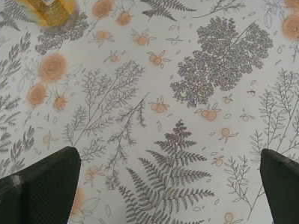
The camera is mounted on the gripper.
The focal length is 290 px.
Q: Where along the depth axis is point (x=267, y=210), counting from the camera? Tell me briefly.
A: Around 28.4cm.
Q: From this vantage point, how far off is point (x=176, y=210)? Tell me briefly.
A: About 30.8cm from the camera.
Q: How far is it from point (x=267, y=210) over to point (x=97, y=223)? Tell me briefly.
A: The distance is about 18.3cm.
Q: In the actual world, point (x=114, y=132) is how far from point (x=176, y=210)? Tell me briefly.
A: approx 11.4cm
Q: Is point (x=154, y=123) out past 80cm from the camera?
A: no
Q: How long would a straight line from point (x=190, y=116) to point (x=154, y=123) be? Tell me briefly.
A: Straight line: 4.2cm.
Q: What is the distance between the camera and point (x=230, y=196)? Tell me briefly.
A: 29.8cm, roughly.
